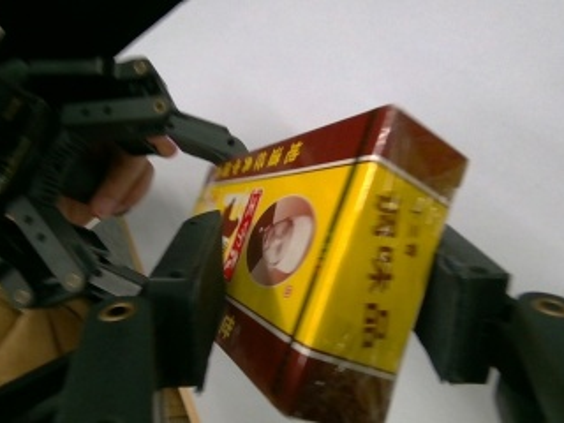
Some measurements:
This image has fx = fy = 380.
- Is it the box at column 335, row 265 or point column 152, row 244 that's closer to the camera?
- The box at column 335, row 265 is nearer the lens.
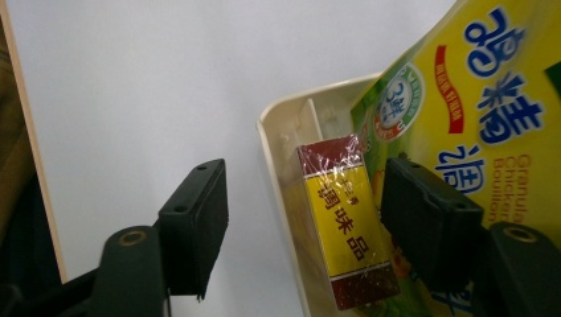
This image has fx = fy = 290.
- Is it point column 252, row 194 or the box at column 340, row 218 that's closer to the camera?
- The box at column 340, row 218 is nearer the lens.
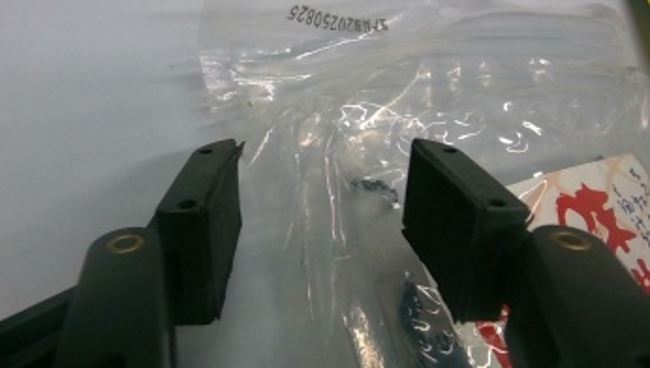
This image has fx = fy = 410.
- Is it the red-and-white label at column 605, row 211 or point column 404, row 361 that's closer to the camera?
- Point column 404, row 361 is nearer the lens.
